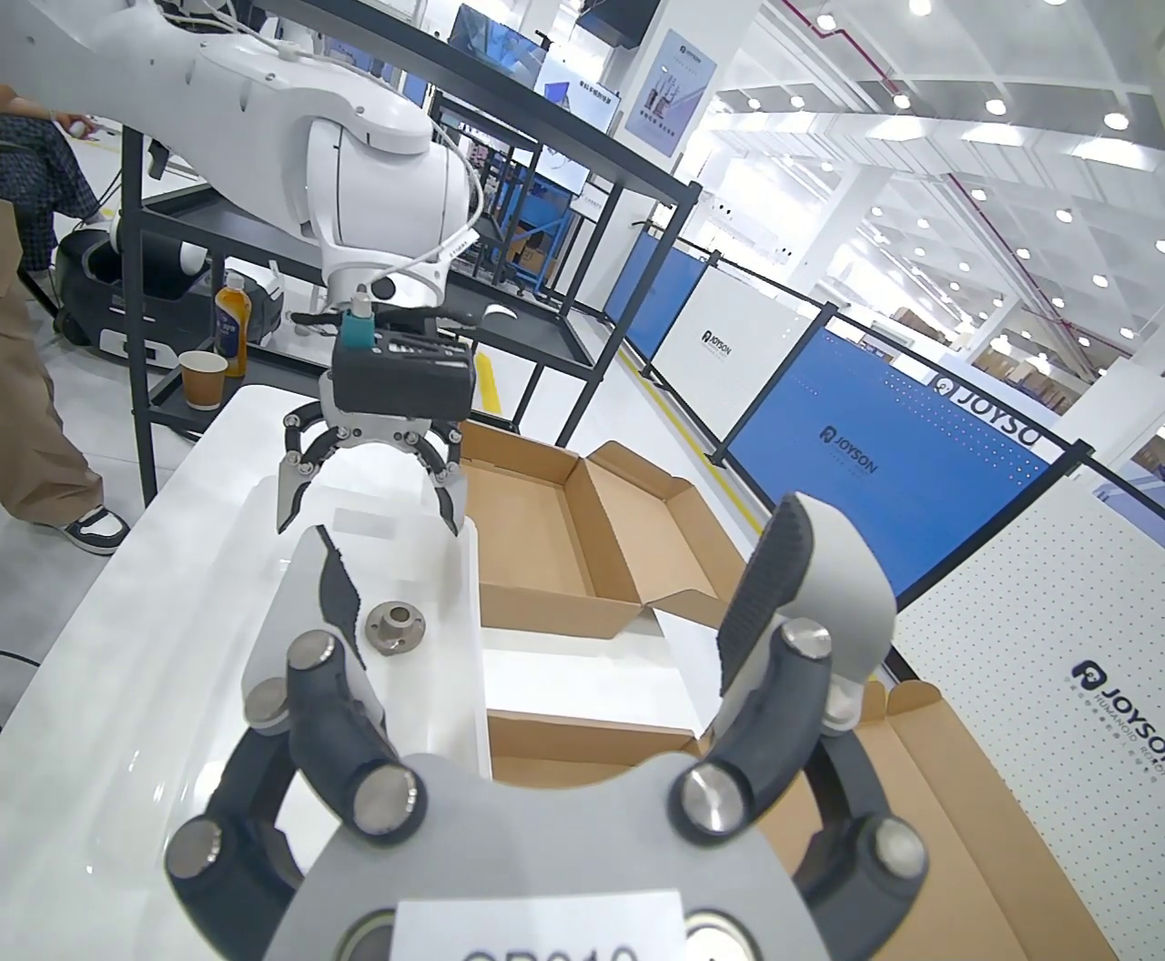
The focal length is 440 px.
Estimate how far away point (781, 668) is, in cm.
7.2
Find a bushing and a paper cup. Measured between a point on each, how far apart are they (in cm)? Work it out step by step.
Bushing: pixel (392, 627), depth: about 38.4 cm
Paper cup: pixel (204, 377), depth: about 69.5 cm
Offset across the image: about 53.6 cm
Depth offset = 69.5 - 38.4 = 31.1 cm
Straight-line distance = sqrt(offset across the image^2 + depth offset^2) = sqrt(53.6^2 + 31.1^2) = 62.0 cm
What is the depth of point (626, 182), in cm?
75.6
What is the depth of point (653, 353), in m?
3.246
